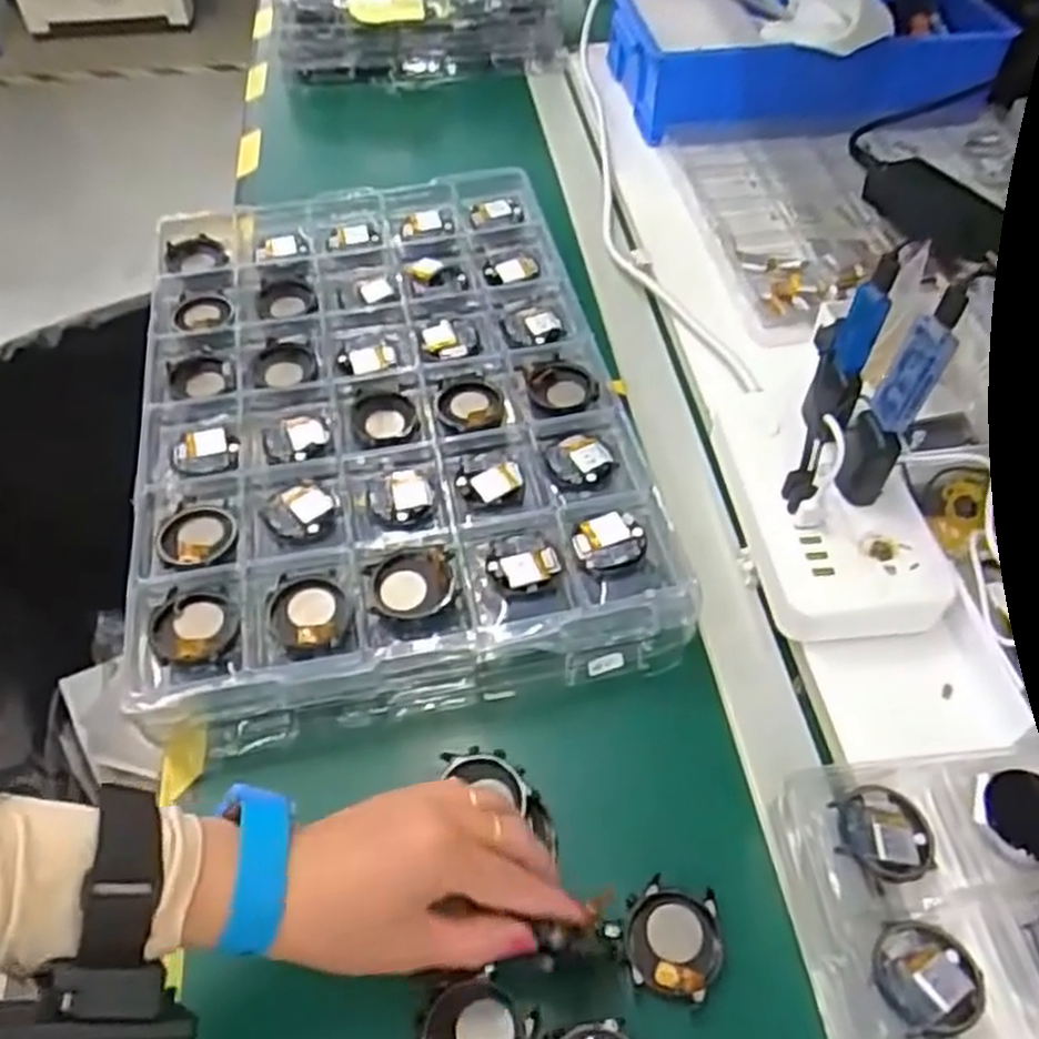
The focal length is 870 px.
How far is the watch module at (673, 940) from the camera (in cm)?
39.8
